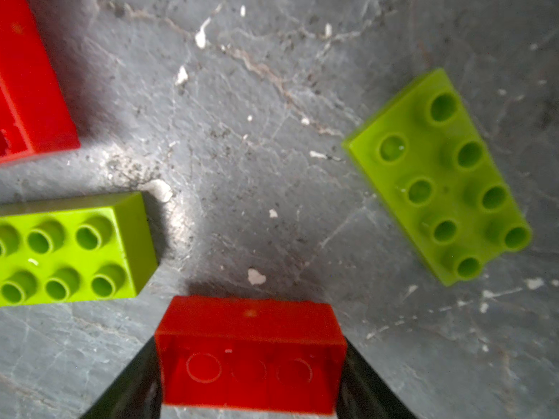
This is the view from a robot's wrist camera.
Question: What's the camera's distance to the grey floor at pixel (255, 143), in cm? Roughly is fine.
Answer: The camera sees the grey floor at pixel (255, 143) at a depth of 9 centimeters.

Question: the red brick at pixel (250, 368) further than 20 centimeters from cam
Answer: no

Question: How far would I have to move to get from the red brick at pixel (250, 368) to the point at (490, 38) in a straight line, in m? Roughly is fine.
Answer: The distance from the red brick at pixel (250, 368) to the point at (490, 38) is 0.13 meters.

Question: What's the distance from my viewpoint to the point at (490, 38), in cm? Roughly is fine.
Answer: Measured from the camera, the point at (490, 38) is 8 centimeters away.

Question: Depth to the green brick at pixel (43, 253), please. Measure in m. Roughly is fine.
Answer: Along the camera's viewing axis, the green brick at pixel (43, 253) is 0.07 meters out.

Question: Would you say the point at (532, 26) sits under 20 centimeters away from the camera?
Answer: yes

